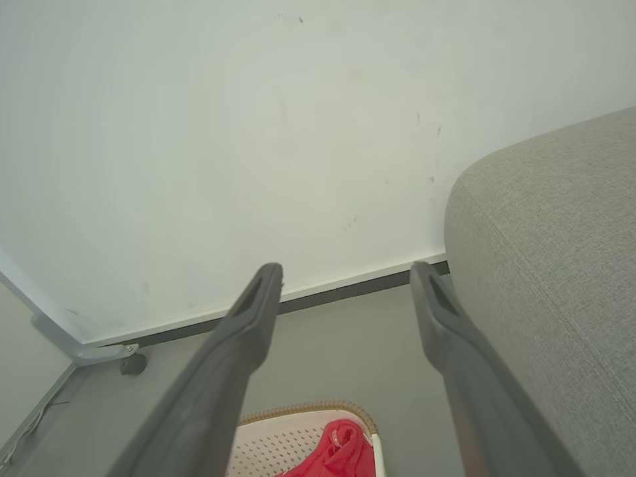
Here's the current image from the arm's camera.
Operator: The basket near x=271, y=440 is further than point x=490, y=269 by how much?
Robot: approx. 6 in
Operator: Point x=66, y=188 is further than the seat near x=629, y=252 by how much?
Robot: approx. 21 in
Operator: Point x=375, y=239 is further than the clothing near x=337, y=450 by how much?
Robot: approx. 12 in
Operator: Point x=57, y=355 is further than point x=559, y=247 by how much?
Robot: approx. 24 in
